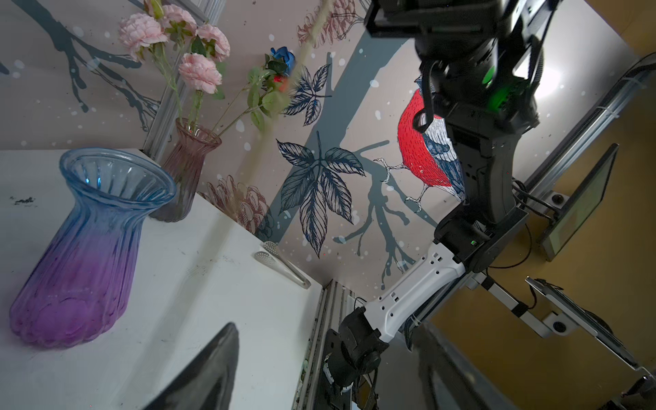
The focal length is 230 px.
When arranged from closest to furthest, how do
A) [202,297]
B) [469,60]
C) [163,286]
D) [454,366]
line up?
[454,366] → [469,60] → [163,286] → [202,297]

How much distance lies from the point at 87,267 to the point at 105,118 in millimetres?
532

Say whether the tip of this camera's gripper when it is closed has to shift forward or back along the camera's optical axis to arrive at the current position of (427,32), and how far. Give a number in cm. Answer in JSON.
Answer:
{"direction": "forward", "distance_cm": 6.2}

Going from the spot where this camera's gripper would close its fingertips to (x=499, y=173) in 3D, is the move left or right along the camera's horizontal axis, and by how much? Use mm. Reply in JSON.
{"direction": "right", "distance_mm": 225}

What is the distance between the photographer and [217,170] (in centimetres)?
76.2

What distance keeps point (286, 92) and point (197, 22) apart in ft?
0.965

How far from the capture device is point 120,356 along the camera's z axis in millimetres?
309

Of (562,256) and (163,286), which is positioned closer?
(163,286)

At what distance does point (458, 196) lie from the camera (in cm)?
66.2

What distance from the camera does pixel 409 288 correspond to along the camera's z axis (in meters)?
0.418

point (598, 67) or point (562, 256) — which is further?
point (562, 256)

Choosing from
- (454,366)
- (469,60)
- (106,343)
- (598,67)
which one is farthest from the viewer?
(598,67)

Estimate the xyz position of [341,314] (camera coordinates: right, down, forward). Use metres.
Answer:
(0.044, 0.308, 0.662)

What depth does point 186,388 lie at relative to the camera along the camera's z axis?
0.204ft

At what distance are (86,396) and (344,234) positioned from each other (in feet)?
1.943

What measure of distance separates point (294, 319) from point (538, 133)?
770mm

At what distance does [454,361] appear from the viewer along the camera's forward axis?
0.230 feet

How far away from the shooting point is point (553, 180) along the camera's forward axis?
2.002ft

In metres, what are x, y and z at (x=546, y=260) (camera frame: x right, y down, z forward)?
(0.634, 0.164, 0.664)

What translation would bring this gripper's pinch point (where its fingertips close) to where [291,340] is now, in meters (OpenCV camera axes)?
(-0.075, 0.231, 0.401)

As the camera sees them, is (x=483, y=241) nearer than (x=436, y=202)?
Yes

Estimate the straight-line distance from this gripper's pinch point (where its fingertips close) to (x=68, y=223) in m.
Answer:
0.318

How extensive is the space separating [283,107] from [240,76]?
0.211 meters

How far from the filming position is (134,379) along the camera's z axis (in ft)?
0.982

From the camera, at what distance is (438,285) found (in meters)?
0.406

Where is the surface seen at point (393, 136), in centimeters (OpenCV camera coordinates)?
(18.8, -16.6, 64.6)

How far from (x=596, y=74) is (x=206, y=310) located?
101.3cm
